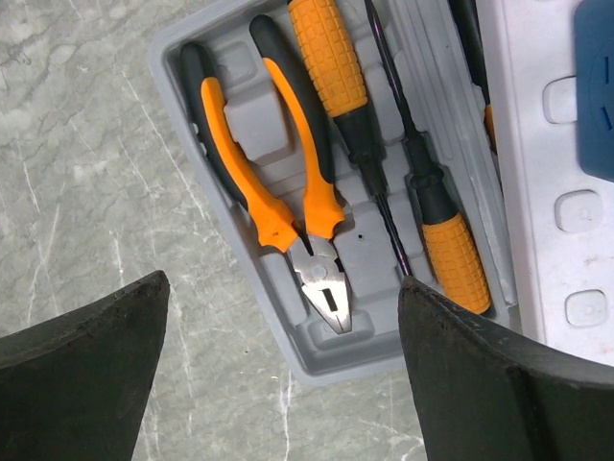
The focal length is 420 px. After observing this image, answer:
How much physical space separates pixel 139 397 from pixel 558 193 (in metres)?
0.162

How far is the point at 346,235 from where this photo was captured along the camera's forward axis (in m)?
0.210

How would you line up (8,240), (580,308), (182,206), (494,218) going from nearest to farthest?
(580,308), (494,218), (182,206), (8,240)

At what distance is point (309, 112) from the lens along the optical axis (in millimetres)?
190

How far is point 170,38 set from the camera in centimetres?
18.7

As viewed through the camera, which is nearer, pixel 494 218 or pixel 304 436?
pixel 494 218

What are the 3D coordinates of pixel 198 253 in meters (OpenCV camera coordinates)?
(-0.065, 0.013, 0.246)

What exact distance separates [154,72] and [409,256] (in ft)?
0.500

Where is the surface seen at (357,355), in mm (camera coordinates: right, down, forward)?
(28, 71, 234)

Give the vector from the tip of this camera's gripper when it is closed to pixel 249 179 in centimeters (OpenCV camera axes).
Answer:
(-2.0, -4.4, 5.6)

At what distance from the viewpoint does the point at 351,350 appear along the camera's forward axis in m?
0.237

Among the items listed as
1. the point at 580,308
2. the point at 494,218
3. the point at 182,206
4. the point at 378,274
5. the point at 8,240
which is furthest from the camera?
the point at 8,240

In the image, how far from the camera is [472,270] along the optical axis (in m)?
0.201

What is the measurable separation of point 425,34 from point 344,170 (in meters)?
0.070

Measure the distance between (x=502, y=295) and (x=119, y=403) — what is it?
0.574 feet

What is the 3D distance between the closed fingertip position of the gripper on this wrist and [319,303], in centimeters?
7.8

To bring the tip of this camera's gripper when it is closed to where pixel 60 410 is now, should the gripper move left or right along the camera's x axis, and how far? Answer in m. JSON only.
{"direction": "left", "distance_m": 0.040}

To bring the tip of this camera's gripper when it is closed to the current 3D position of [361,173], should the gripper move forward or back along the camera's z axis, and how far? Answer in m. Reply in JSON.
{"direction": "forward", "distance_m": 0.053}

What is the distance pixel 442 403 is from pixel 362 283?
0.385ft

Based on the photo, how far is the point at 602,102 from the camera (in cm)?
13.4

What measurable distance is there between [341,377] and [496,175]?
0.441ft

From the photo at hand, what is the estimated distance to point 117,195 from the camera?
0.241 meters

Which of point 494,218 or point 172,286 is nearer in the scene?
point 494,218

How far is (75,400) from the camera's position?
85 mm

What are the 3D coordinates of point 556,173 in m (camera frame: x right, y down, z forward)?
(0.093, -0.021, 0.155)

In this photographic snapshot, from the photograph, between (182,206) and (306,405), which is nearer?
(182,206)

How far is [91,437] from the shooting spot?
92 mm
